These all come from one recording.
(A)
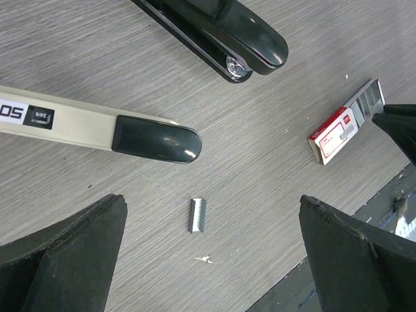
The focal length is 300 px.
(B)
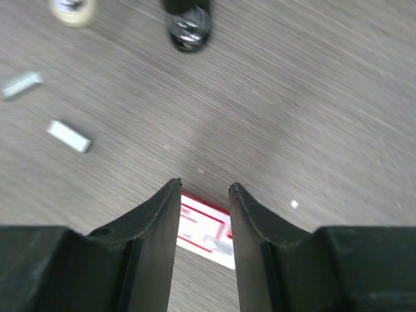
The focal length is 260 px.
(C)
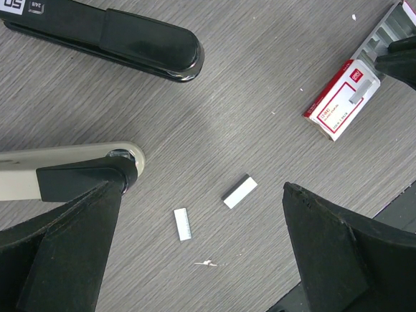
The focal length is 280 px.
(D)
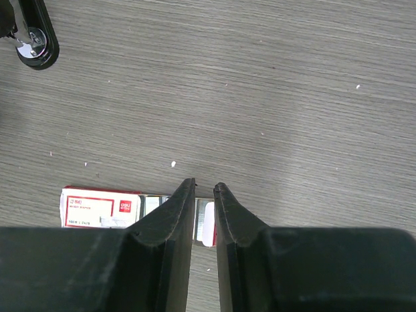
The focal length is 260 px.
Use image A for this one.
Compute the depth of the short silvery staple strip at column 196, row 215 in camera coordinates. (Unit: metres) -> It's 0.297 metres away.
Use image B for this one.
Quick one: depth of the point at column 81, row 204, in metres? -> It's 0.219 metres away.
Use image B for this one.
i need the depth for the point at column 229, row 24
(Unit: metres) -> Approximately 0.207 metres.
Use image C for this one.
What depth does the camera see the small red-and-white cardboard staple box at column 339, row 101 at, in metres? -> 0.263 metres from the camera.
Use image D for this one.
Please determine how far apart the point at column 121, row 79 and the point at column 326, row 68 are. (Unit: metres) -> Around 0.183 metres, point to point.
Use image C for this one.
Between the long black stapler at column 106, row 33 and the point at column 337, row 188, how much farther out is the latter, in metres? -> The point at column 337, row 188 is farther by 0.127 metres.
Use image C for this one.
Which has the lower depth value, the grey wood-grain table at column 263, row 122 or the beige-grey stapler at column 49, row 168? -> Pretty sure it's the beige-grey stapler.
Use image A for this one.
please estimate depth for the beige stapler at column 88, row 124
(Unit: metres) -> Approximately 0.199 metres.
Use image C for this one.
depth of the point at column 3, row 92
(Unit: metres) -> That's 0.224 metres.
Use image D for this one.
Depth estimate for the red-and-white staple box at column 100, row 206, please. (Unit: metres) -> About 0.222 metres from the camera.
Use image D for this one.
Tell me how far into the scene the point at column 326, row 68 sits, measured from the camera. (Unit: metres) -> That's 0.226 metres.
